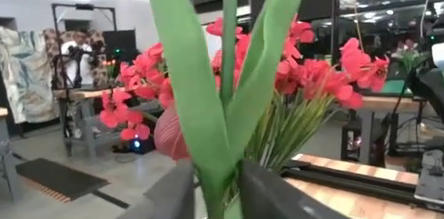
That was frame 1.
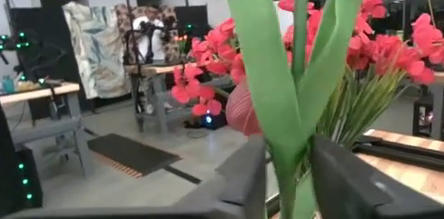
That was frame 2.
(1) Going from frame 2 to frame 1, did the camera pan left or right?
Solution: Right
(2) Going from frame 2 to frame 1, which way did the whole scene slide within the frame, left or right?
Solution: Left
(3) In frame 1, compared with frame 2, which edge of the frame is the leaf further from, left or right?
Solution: Right
